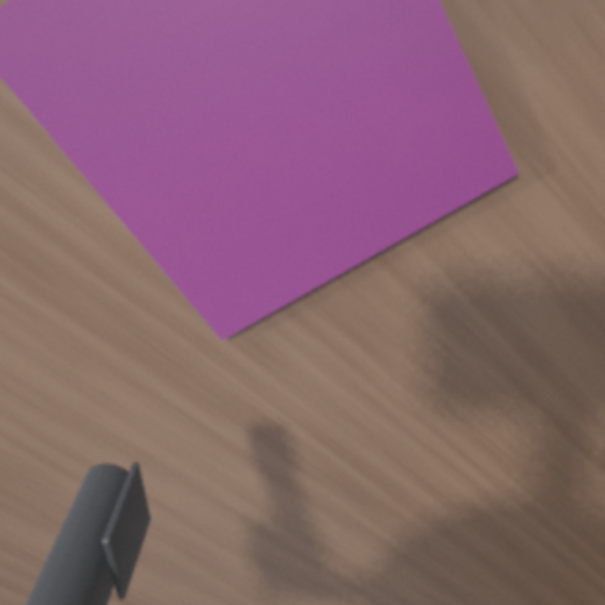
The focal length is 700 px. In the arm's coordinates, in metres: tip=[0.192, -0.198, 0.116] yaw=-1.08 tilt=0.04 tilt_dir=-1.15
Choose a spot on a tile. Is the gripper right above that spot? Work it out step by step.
Tile: pixel (255, 129)
Where the gripper would land: (373, 274)
Offset right in the picture ≈ -0.030 m
Offset up in the picture ≈ 0.041 m
Picture right, in the arm's axes = (cos(yaw), sin(yaw)) = (cos(-1.08), sin(-1.08)) = (0.471, -0.882)
Picture up, in the arm's axes = (-sin(yaw), cos(yaw)) = (0.882, 0.471)
Move = offset right × picture right + offset up × picture up = -0.030 × (0.471, -0.882) + 0.041 × (0.882, 0.471) = (0.022, 0.046) m
Goal = tip + move = (0.192, -0.198) + (0.022, 0.046) = (0.214, -0.152) m
Length of the move = √(0.022² + 0.046²) = 0.051 m
Lined up (within 0.02 m)? 0.051 ≥ 0.02, so no
